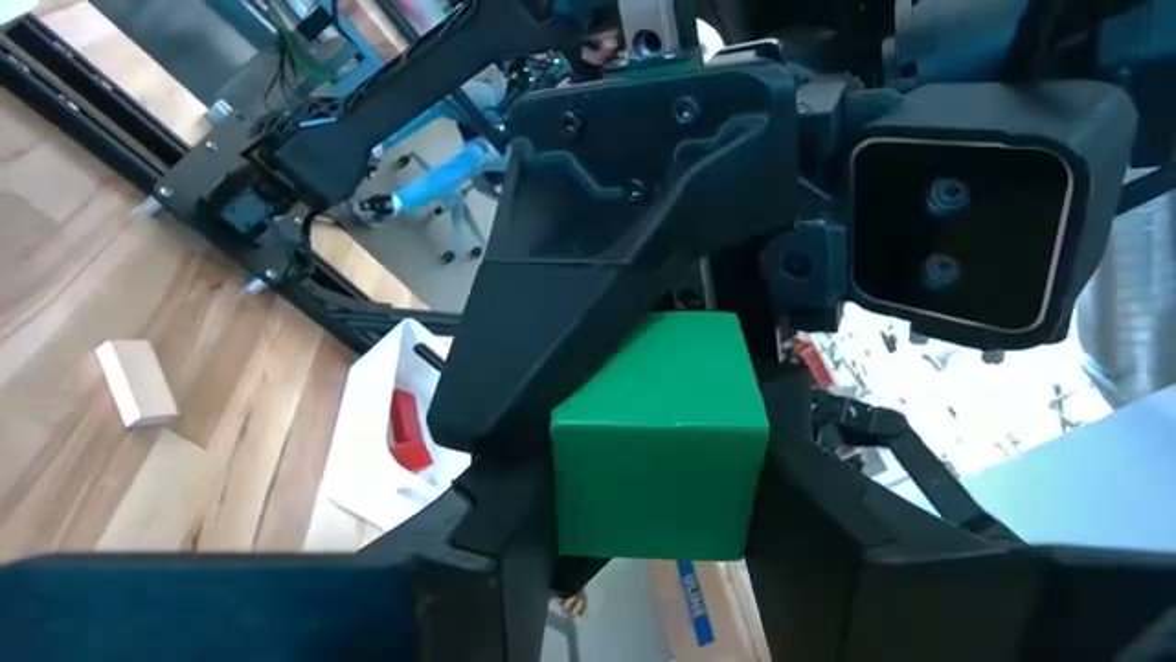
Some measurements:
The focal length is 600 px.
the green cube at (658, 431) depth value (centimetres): 8
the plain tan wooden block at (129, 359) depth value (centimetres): 42
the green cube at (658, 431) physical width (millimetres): 30
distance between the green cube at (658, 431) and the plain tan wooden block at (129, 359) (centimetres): 47
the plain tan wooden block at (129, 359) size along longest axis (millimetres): 65
